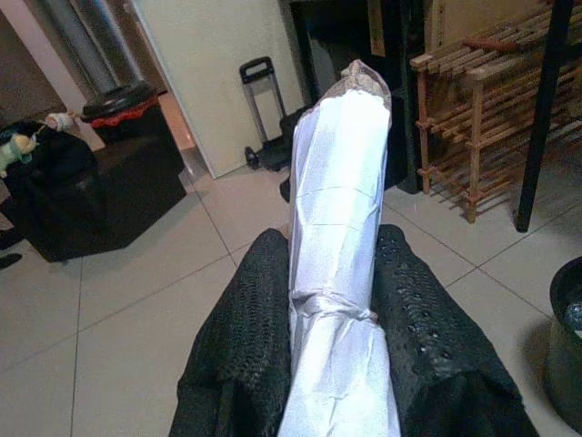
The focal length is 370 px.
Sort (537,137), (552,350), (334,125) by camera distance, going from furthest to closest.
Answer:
(537,137), (552,350), (334,125)

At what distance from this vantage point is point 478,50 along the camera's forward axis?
924mm

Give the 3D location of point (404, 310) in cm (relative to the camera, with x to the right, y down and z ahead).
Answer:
(1.9, 1.6, 6.5)

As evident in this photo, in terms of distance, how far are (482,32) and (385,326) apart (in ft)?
3.964

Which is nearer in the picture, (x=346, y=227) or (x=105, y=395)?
(x=346, y=227)

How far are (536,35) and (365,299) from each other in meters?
1.130

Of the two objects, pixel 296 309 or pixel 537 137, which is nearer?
pixel 296 309

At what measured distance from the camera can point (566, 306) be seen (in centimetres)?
66.1

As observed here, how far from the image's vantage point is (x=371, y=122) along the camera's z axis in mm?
87

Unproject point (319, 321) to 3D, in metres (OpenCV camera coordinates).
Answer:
(0.004, 0.018, 0.065)

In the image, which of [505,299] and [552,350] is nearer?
[552,350]

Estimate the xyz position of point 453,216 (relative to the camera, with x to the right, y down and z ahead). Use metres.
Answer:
(0.474, -0.010, 1.116)

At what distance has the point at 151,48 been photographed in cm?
134.2

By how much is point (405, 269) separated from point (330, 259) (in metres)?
0.015

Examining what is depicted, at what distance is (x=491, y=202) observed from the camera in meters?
1.120

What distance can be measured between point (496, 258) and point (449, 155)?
37.2 cm

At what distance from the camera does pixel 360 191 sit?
77 mm

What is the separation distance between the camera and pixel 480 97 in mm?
852

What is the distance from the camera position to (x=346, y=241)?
0.072m

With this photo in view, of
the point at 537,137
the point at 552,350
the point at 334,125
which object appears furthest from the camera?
the point at 537,137

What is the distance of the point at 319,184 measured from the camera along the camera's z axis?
7.9 centimetres
